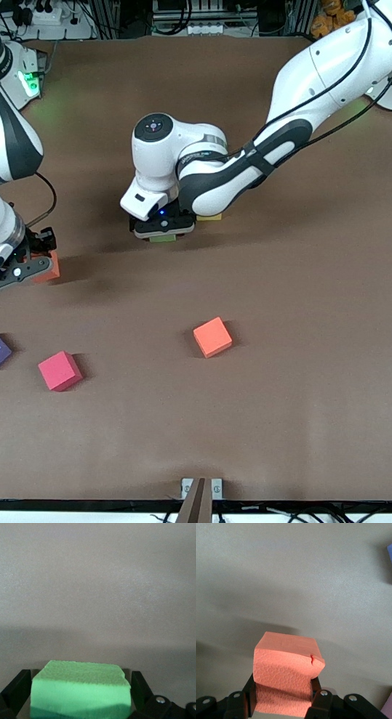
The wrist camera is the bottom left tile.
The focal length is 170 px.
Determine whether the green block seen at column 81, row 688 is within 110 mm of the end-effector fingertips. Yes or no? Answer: yes
